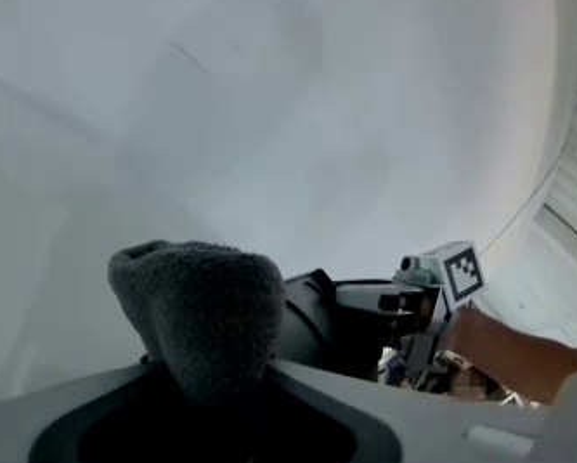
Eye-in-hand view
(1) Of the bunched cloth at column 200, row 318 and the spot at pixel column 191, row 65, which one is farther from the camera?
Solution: the spot at pixel column 191, row 65
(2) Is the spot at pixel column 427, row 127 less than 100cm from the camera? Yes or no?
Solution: yes
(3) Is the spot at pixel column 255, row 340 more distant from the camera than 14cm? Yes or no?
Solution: no
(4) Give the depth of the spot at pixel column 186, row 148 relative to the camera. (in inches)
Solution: roughly 14.4in
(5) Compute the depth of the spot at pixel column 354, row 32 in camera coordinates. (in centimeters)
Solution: roughly 38.6cm
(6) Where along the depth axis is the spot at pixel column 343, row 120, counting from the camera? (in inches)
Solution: roughly 19.3in
